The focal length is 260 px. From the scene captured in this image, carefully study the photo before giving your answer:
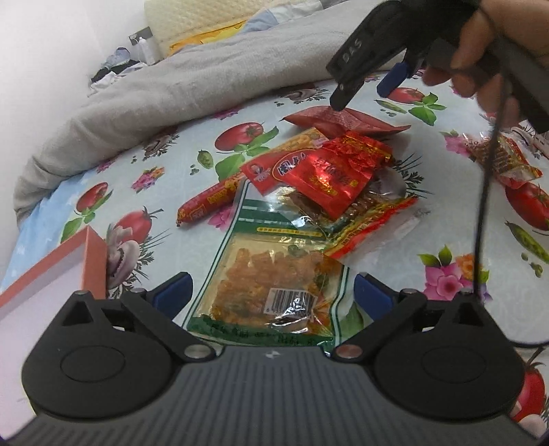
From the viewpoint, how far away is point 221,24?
1323 millimetres

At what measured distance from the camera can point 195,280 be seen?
189mm

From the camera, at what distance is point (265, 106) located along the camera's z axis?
38.3 centimetres

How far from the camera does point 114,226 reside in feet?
0.87

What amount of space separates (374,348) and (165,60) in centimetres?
64.1

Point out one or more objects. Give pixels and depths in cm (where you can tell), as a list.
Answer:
- red sausage stick (209, 202): 23.0 cm
- orange-rimmed box (51, 270)
- dark red packet (343, 120): 26.0 cm
- tomato-print sheet (164, 171): 32.1 cm

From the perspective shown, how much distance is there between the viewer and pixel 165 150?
372 mm

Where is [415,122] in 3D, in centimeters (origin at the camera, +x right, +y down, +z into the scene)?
(17.5, -11.5, 27.0)

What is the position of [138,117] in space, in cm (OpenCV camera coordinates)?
(-23.6, -17.1, 37.8)

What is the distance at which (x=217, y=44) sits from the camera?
52.9cm

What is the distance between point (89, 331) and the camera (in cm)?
5.6

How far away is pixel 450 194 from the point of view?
18.7cm

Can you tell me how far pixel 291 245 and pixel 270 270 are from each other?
0.03 meters

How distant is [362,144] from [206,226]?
0.539 feet

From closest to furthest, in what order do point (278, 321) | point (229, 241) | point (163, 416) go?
point (163, 416), point (278, 321), point (229, 241)

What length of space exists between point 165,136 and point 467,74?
1.462 ft

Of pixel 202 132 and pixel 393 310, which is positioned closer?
pixel 393 310

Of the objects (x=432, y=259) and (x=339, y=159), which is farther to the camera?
(x=339, y=159)
